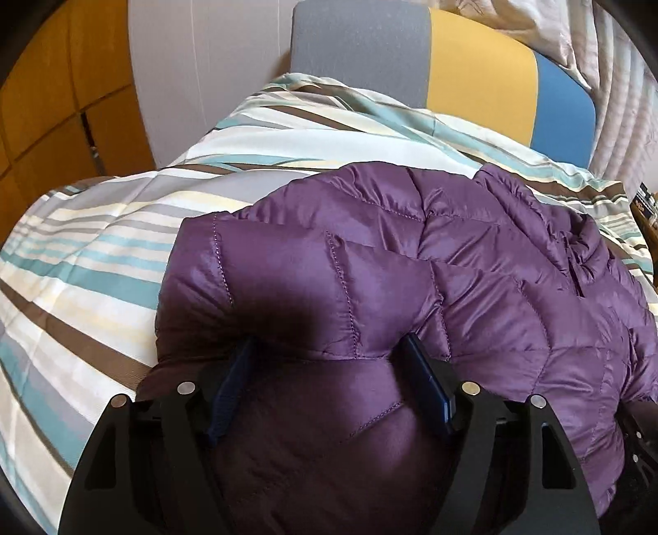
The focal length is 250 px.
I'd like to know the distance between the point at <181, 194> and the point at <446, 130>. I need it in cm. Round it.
61

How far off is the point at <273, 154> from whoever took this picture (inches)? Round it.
11

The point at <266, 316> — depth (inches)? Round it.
4

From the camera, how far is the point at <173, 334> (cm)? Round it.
11

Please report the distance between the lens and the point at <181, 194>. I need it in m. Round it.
0.18

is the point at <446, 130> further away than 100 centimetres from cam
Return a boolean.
false

